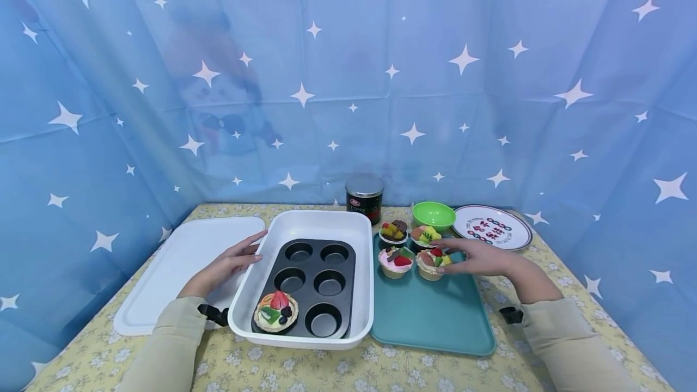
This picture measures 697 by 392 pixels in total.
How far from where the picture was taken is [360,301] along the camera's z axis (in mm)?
525

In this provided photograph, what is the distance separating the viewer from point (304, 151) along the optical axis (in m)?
0.739

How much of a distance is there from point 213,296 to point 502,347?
542mm

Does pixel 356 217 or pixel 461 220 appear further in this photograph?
pixel 461 220

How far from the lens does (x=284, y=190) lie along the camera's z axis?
80.1cm

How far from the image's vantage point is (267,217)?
29.93 inches

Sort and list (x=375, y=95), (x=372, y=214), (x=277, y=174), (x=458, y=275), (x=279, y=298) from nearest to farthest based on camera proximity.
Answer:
(x=279, y=298) → (x=458, y=275) → (x=375, y=95) → (x=372, y=214) → (x=277, y=174)

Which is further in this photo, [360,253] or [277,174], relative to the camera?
[277,174]

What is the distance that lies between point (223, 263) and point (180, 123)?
0.438m

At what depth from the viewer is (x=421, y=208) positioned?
709mm

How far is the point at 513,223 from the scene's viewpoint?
2.322 ft

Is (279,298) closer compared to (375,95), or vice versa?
(279,298)

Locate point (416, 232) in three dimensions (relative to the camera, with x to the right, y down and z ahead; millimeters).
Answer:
(180, 96, 614)

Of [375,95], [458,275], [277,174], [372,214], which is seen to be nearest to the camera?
[458,275]

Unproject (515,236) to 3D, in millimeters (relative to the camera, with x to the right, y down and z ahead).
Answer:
(454, 118, 667)

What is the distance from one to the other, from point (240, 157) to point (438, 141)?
560mm

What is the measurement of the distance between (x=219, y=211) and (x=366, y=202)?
464 mm

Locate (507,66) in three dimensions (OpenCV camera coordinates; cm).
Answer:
(35.6, -30.7, 54.9)

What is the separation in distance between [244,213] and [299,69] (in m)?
0.476

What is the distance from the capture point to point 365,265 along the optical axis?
0.588m

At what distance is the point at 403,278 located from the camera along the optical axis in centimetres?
56.8

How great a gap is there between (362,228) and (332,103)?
35.9 cm

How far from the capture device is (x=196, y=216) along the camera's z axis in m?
0.782
